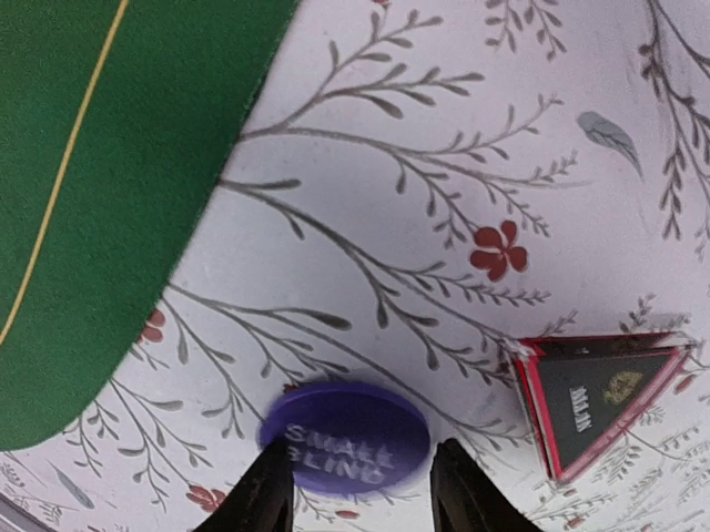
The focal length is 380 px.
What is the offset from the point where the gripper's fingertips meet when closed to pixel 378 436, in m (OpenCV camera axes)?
(0.004, -0.008, -0.003)

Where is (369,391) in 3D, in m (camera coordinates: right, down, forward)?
(0.003, 0.031, 0.089)

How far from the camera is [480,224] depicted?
0.077 m

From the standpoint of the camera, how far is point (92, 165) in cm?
6.9

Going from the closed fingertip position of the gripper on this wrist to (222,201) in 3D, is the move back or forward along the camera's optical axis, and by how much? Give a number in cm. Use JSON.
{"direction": "back", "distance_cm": 1.9}

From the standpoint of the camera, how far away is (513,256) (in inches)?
3.15

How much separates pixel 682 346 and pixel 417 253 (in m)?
0.101

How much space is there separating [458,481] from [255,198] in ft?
0.244

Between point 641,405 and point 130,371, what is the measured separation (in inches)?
5.95

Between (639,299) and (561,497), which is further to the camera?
(561,497)

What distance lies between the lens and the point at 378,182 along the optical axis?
0.243ft

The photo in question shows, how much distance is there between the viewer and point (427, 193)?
0.246 ft

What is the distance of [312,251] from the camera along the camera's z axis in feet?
0.258

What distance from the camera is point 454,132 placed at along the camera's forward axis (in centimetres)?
7.1

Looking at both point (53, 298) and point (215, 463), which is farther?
point (215, 463)

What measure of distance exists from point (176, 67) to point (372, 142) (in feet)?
0.141

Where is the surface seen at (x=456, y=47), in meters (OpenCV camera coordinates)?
(0.020, -0.043, 0.065)

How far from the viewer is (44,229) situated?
0.073m

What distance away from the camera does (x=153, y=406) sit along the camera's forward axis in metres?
0.093

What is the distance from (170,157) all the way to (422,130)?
0.169 ft

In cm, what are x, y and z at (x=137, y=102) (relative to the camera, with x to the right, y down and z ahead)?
(-4.6, -3.4, 6.5)

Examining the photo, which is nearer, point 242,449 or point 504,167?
point 504,167

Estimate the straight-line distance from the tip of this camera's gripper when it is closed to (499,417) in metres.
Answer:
0.040

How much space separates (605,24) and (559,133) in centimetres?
3.1

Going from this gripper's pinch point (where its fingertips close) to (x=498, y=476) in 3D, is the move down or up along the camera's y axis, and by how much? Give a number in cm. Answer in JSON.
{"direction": "down", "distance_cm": 1.8}
